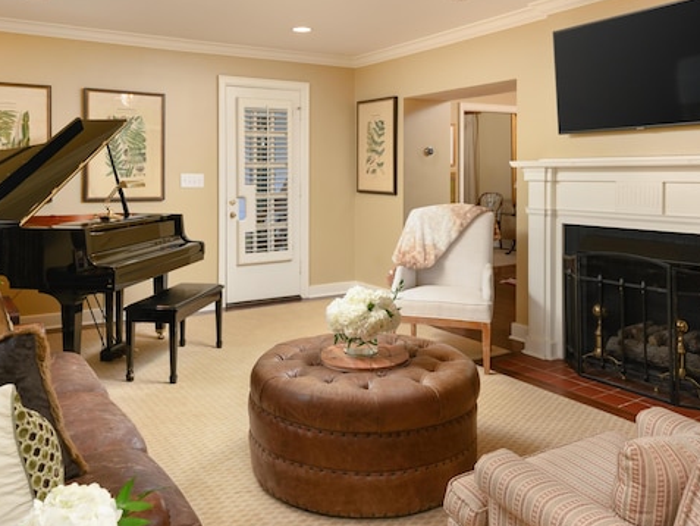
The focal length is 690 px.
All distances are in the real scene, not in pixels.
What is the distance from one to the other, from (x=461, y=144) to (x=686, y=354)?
483 centimetres

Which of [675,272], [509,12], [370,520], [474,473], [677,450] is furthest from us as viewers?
[509,12]

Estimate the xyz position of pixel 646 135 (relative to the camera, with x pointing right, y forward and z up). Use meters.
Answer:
(1.80, 4.19, 0.77)

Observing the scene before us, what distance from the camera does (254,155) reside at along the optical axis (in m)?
6.66

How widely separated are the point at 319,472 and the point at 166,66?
4585 mm

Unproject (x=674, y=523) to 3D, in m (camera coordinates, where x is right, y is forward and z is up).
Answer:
(0.65, 1.39, -0.52)

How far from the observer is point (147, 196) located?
6066 mm

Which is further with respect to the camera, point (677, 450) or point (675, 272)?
point (675, 272)

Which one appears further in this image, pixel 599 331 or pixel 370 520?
pixel 599 331

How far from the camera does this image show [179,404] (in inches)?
155

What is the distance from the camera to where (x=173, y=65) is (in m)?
6.12

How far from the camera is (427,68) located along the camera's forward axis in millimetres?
6164

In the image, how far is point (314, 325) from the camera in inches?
233

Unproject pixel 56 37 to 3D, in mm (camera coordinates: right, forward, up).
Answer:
(-2369, 5523, 1817)

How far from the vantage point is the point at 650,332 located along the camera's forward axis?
4157mm

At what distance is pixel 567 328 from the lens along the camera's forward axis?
4776mm

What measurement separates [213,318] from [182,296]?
152 centimetres

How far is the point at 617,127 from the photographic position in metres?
4.26

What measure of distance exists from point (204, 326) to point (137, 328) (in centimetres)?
56

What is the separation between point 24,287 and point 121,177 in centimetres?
213

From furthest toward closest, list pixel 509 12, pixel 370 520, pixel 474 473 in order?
1. pixel 509 12
2. pixel 370 520
3. pixel 474 473

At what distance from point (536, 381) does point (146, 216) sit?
9.58 ft
